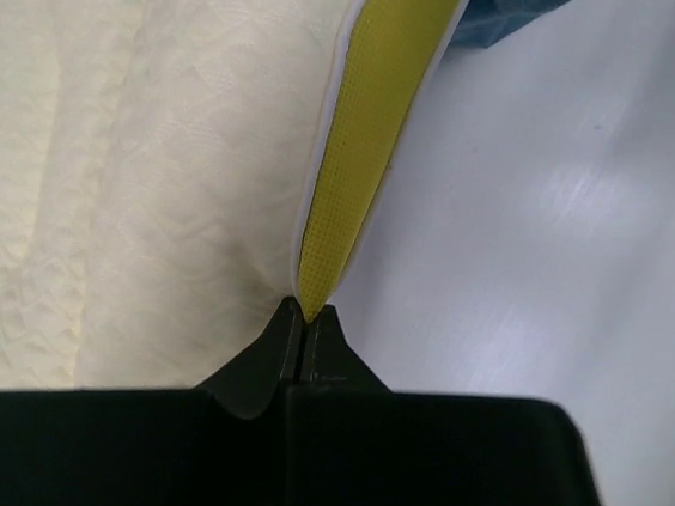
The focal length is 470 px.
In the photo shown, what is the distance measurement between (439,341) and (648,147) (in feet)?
0.652

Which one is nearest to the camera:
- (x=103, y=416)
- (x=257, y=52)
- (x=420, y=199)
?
(x=103, y=416)

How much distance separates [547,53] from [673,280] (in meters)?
0.184

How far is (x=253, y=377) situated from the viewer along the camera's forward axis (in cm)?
8.5

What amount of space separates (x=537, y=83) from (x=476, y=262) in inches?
5.11

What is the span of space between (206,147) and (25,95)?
0.209m

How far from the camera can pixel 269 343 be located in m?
0.103

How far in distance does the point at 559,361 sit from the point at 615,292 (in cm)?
6.4

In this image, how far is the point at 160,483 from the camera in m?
0.032

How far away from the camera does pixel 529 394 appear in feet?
1.120

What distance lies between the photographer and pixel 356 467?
1.19 inches

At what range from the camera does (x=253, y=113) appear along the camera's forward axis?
0.178 meters

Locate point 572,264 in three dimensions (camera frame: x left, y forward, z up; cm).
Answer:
(-16.6, 33.5, -0.9)

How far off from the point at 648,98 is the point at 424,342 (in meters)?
0.230

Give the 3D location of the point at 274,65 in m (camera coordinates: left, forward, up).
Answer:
(0.024, 0.175, 0.070)

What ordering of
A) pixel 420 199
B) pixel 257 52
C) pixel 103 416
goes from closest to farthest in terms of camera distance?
pixel 103 416 < pixel 257 52 < pixel 420 199

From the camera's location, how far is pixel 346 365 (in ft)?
0.301

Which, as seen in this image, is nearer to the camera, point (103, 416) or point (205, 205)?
point (103, 416)

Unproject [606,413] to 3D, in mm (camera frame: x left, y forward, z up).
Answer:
(-196, 344, -117)

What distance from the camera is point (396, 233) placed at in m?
0.329

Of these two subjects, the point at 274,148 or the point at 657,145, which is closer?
the point at 274,148

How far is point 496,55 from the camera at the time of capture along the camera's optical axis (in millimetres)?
323

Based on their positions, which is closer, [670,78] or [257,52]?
[257,52]
